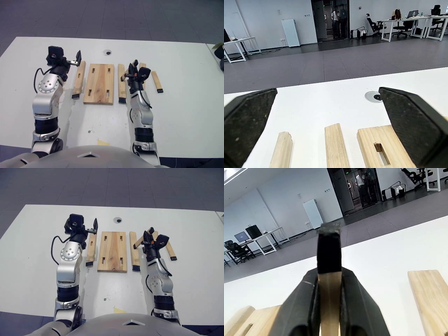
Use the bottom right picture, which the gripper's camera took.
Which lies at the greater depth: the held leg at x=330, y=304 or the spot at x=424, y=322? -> The spot at x=424, y=322, by depth.
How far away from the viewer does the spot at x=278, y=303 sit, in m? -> About 0.271 metres.
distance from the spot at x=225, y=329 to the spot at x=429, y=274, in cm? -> Somewhere around 35.5 centimetres.
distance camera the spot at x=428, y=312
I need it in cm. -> It's roughly 12.7 centimetres from the lens.
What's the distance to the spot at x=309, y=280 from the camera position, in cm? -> Around 7.0 centimetres.
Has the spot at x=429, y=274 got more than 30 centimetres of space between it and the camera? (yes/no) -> No.
